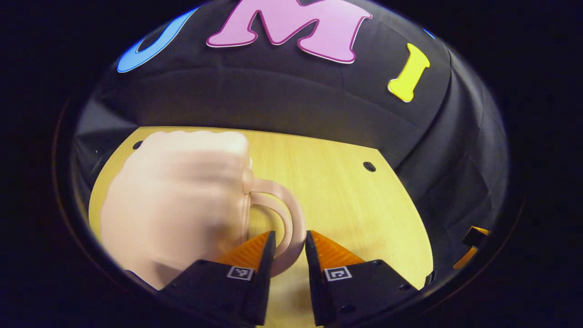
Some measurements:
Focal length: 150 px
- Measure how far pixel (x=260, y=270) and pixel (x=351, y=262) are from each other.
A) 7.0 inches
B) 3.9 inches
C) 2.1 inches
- C
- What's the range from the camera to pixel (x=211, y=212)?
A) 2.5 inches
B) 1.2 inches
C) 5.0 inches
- C
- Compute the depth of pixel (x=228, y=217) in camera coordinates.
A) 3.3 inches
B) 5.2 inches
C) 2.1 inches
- B
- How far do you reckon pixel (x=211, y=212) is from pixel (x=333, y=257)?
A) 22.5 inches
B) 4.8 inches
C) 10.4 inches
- B
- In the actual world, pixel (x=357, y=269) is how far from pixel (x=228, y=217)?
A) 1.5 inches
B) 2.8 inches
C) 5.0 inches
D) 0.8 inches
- C
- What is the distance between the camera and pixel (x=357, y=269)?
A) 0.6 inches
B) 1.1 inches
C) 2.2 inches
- C
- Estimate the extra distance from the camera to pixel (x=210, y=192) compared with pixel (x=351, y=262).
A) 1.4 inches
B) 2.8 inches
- B
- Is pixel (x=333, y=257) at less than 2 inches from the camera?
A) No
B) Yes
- A
